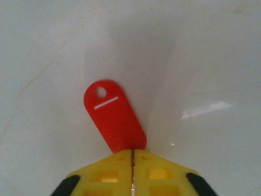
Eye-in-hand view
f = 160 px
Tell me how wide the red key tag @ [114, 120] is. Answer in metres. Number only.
0.022
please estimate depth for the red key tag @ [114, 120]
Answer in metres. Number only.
0.085
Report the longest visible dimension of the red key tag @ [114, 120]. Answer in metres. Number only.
0.042
